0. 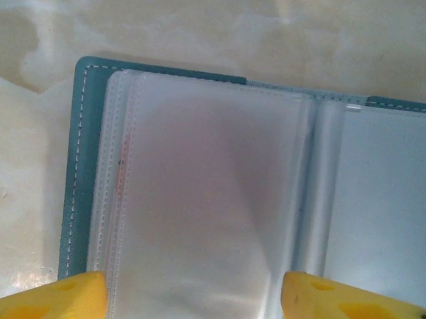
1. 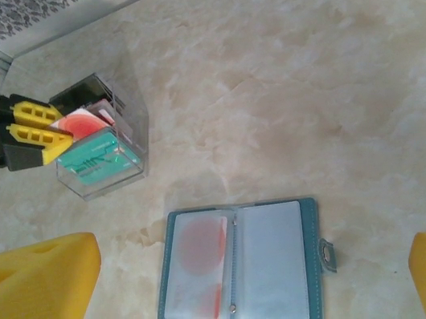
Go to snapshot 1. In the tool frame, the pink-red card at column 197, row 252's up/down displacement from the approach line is 6.3 inches down.
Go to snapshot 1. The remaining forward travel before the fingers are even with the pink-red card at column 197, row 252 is 5.9 inches.
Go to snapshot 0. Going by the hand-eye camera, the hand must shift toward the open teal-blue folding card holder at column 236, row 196 up.
